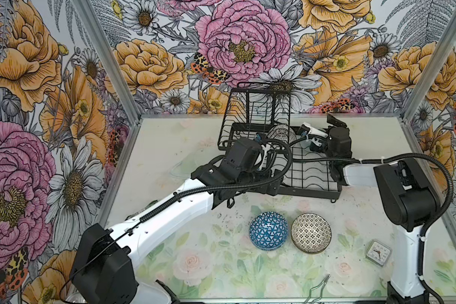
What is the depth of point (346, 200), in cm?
98.6
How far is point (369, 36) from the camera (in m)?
1.00
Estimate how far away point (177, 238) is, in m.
0.90
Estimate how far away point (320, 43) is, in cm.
102.0
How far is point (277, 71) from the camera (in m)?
1.11
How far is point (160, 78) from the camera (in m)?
1.13
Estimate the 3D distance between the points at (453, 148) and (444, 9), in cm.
46.1
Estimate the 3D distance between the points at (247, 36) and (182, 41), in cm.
23.0
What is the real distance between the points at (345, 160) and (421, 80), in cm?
56.2
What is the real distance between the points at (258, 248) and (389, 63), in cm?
82.9
